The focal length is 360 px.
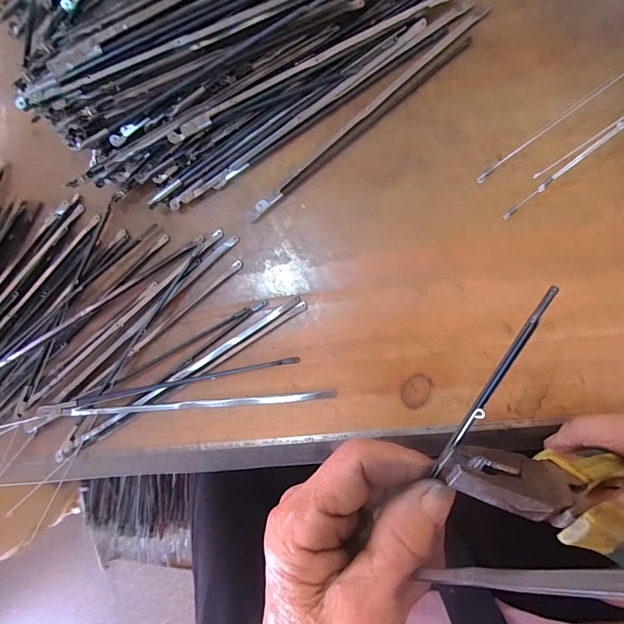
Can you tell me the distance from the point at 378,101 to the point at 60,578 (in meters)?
1.34

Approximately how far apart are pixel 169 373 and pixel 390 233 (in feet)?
0.55

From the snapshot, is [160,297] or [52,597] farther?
[52,597]

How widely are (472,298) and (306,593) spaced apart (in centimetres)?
16.7

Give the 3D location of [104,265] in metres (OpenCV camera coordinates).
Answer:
(-0.143, -0.032, 0.253)

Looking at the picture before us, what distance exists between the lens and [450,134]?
0.718 ft

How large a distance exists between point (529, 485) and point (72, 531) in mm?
1192

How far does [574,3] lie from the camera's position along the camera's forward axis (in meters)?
0.21

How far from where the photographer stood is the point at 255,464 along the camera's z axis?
0.23 meters

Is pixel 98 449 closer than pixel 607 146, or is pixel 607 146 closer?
pixel 607 146

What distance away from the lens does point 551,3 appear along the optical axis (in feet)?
0.69

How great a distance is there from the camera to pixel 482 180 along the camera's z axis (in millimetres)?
213

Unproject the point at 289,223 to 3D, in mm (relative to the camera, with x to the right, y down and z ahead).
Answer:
(-14, -57, 233)

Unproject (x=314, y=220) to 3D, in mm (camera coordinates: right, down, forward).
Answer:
(2, -58, 230)

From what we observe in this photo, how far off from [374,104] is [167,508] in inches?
30.94

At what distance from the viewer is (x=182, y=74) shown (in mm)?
213

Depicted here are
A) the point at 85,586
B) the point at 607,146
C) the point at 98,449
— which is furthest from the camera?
the point at 85,586

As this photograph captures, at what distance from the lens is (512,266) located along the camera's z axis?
209 millimetres

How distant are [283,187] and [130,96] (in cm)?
10.2

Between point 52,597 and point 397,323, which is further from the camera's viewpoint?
point 52,597

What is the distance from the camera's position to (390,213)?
22.2cm

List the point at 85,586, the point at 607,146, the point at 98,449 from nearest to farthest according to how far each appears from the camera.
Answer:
the point at 607,146 → the point at 98,449 → the point at 85,586

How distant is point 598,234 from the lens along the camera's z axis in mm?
201
